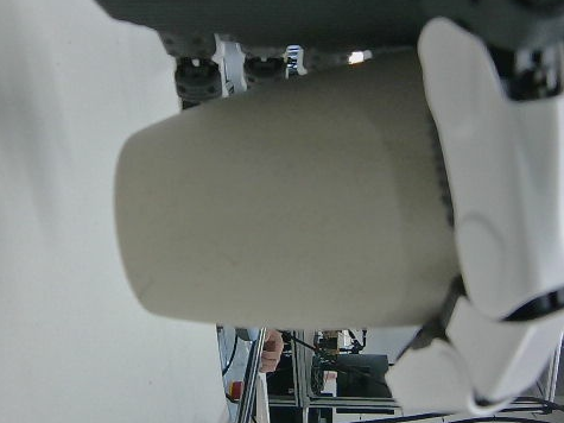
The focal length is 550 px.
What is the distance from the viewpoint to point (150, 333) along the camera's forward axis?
0.433m

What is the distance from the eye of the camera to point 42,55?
0.923 feet

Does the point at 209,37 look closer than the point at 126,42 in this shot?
Yes

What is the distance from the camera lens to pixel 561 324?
0.287ft

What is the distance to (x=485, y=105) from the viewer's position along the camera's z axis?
0.076m

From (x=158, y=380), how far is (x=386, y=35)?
41.2 cm

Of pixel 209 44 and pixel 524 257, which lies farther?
pixel 209 44

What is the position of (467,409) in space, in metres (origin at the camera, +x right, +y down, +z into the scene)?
(0.033, 0.036, 0.102)

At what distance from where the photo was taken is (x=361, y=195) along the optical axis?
105 millimetres

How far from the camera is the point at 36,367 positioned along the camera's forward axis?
276 mm

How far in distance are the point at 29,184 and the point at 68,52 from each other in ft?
0.285

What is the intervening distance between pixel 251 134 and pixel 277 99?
0.41 inches

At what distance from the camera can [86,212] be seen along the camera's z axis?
1.079ft

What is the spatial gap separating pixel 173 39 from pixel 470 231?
0.086 m

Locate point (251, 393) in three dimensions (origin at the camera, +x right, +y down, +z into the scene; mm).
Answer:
(-41, 239, 733)

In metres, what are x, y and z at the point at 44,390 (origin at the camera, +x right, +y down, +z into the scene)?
(-0.123, 0.092, 0.284)

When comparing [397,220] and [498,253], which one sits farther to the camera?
[397,220]

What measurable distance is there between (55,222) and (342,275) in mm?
229

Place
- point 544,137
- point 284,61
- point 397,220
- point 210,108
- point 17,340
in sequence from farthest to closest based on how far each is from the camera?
point 17,340 > point 284,61 > point 210,108 > point 397,220 > point 544,137

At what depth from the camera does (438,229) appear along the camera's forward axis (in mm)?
103

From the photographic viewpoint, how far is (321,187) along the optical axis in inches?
4.24

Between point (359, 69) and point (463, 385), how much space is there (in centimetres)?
6.5

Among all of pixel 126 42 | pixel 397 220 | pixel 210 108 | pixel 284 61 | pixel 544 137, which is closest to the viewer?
pixel 544 137
